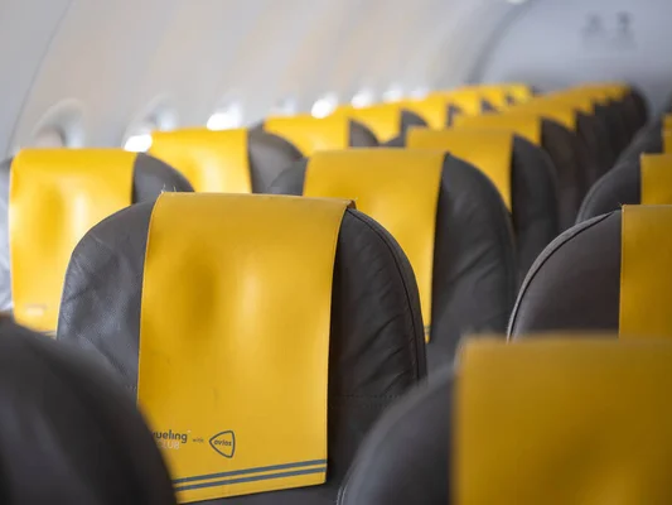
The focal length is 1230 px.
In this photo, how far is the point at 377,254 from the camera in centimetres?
228

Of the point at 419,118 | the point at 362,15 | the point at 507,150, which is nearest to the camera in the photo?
the point at 507,150

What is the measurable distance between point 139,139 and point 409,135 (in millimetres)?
3704

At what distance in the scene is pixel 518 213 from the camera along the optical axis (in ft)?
13.8

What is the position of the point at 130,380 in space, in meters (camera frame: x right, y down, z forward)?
(-0.38, 0.24, 2.31)

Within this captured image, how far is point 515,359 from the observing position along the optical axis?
1.15 metres

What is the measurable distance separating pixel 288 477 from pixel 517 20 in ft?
66.0

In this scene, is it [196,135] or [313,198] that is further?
[196,135]

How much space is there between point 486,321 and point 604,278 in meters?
1.23

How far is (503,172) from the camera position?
429 centimetres

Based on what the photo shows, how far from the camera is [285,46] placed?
37.0 ft

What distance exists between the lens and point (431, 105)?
10295 millimetres

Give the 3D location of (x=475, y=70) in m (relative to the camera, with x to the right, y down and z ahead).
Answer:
(2.54, -3.31, 22.45)

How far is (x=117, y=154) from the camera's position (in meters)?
3.65

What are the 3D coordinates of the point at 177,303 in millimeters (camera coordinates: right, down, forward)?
(-290, 93, 2252)

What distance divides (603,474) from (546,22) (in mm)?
20918

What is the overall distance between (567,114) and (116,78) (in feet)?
9.07

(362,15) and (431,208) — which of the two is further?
(362,15)

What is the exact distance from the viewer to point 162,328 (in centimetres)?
226

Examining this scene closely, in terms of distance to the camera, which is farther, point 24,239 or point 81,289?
point 24,239

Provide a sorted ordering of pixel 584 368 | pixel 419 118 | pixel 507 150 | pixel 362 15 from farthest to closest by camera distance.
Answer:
pixel 362 15 → pixel 419 118 → pixel 507 150 → pixel 584 368

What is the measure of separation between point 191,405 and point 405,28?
46.2 ft

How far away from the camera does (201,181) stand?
184 inches
